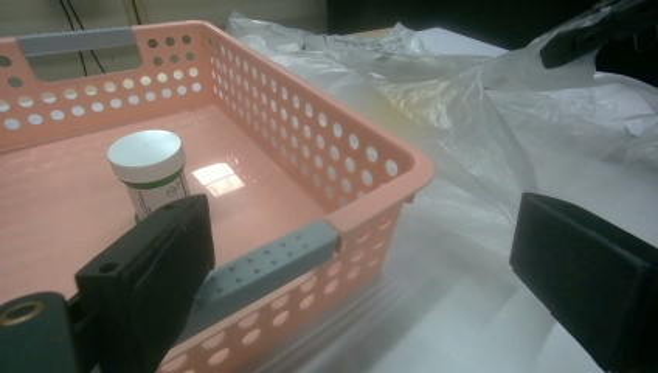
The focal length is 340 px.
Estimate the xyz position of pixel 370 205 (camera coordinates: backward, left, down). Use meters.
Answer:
(-0.134, -0.016, 0.008)

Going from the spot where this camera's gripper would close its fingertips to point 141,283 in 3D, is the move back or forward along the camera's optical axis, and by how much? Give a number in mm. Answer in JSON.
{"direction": "back", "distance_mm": 55}

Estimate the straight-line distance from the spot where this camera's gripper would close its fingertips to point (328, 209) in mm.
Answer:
126

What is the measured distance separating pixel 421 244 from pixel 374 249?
0.07 m

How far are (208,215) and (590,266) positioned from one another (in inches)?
3.42

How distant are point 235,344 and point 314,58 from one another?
35.1cm

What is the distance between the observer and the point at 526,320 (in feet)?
0.63

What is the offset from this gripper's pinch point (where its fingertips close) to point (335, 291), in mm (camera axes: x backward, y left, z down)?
(-67, 6, 49)

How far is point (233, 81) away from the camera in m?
0.30

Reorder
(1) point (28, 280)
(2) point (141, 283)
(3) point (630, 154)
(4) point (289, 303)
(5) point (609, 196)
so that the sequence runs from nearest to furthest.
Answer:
(2) point (141, 283) → (4) point (289, 303) → (1) point (28, 280) → (5) point (609, 196) → (3) point (630, 154)

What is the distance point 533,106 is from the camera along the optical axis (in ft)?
1.31

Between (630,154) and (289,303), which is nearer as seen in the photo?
(289,303)

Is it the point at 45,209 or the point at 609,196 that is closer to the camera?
the point at 45,209

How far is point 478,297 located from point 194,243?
0.18m

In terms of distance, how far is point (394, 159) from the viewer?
17.2cm

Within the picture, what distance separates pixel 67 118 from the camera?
29.5cm

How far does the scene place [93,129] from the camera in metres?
0.31

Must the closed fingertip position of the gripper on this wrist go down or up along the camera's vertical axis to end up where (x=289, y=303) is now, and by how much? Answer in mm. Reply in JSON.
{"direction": "down", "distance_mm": 46}

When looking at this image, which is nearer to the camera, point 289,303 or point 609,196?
point 289,303

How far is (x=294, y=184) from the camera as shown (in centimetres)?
26.7

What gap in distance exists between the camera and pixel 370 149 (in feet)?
0.61

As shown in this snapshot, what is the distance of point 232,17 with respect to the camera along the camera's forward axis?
41.4 cm

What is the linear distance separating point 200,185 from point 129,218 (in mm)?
54

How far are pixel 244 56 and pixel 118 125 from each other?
0.486 feet

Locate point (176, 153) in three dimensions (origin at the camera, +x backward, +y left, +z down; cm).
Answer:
(-19.9, 9.1, -2.0)

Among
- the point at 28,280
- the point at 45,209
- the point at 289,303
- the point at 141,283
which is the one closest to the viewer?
the point at 141,283

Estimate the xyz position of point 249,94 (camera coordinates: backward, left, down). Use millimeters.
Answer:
(-287, 68, -79)
